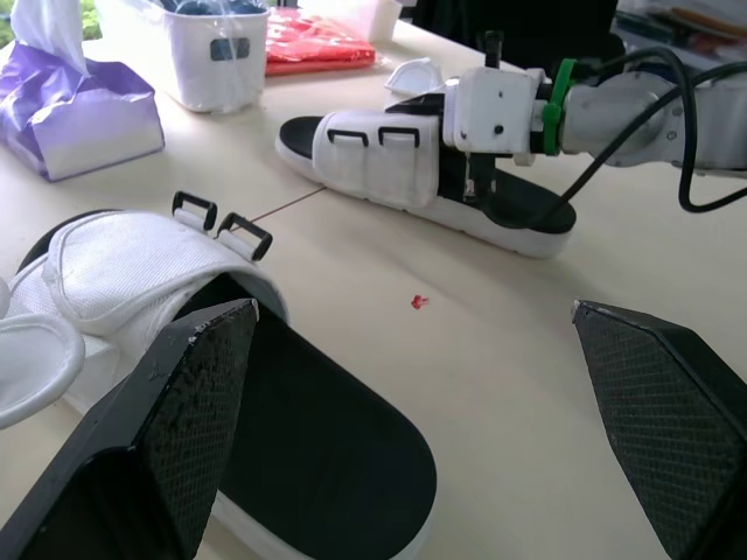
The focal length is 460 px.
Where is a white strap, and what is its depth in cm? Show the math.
Location: (377, 156)
Opposite edges: (375, 111), (375, 201)
Size in the image = 201 - 111 = 90 px
Actual size ≈ 6.6 cm
Depth = focal length × actual size / size in the image = 460 × 6.6 / 90 = 33.7 cm
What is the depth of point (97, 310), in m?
0.17
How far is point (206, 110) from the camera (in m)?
0.44
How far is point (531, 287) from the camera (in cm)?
34.5
